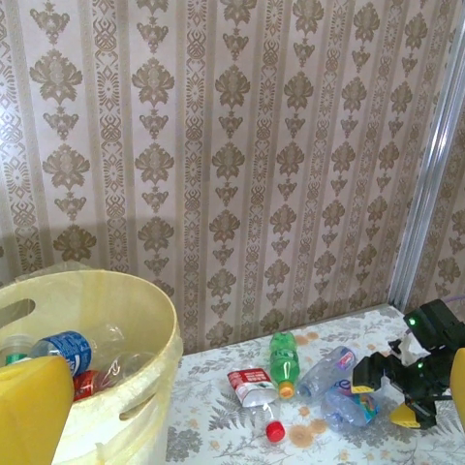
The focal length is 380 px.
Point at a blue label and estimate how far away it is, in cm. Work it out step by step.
Location: (70, 343)
Endpoints: (59, 333), (86, 367)
Span in pixels = √((86 - 59)² + (367 - 333)²) = 43 px
Real span ≈ 5.6 cm
Distance = focal length × real span / span in pixels = 380 × 5.6 / 43 = 49.5 cm
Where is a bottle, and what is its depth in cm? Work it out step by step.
Location: (283, 358)
Endpoints: (270, 365), (298, 365)
Span in pixels = 298 - 270 = 28 px
Real span ≈ 5.7 cm
Distance = focal length × real span / span in pixels = 380 × 5.7 / 28 = 77.4 cm
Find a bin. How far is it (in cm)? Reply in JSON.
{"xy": [115, 426], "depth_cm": 37.9}
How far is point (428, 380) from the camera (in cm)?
59.6
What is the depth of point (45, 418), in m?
0.083
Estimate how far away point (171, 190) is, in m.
0.697
